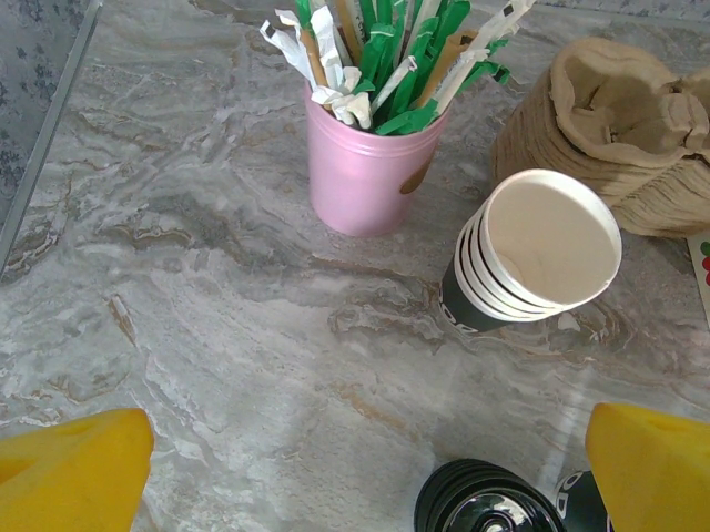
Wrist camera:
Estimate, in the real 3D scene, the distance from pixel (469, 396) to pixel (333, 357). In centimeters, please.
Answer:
12.4 centimeters
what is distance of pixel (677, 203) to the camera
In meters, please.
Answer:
0.352 meters
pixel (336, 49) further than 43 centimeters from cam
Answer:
no
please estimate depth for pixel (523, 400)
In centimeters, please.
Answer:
38.3 centimeters
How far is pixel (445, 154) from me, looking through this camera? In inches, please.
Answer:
18.4 inches
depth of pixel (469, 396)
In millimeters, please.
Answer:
381 millimeters
